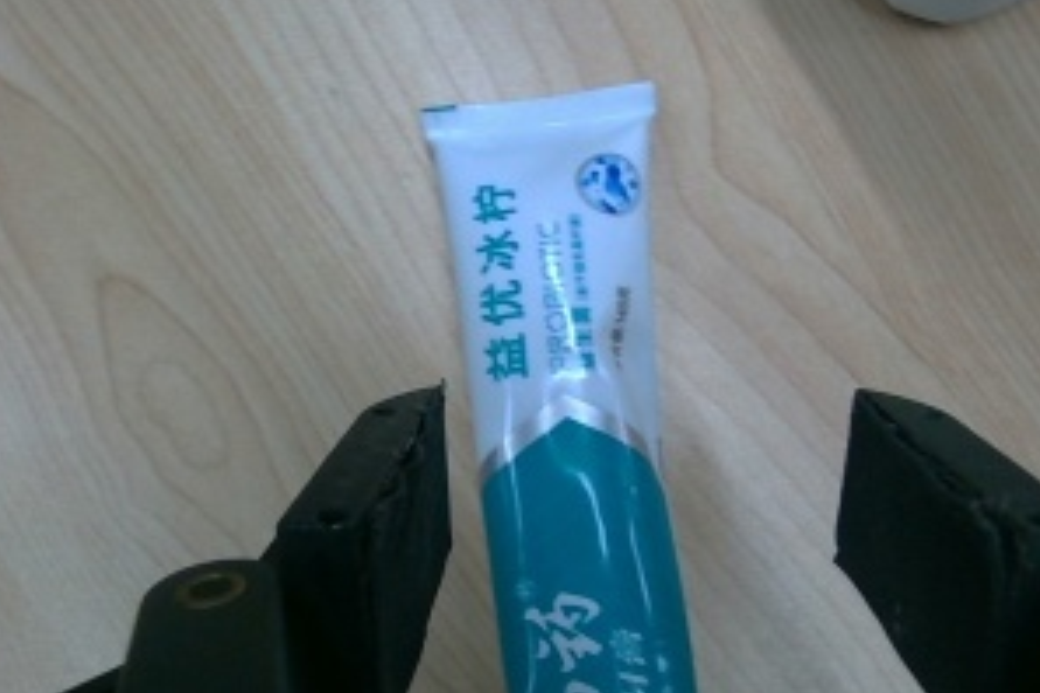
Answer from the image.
Q1. What does the small blue round logo at column 611, row 180 measure across?
A1. Maybe 1.2 cm.

Q2. How far does the camera sit from the toothpaste tube at column 541, row 159?
A2. It's 14.4 cm away.

Q3. What's the distance to the small blue round logo at column 611, row 180 from the camera position?
A3. The small blue round logo at column 611, row 180 sits about 14.3 cm away.

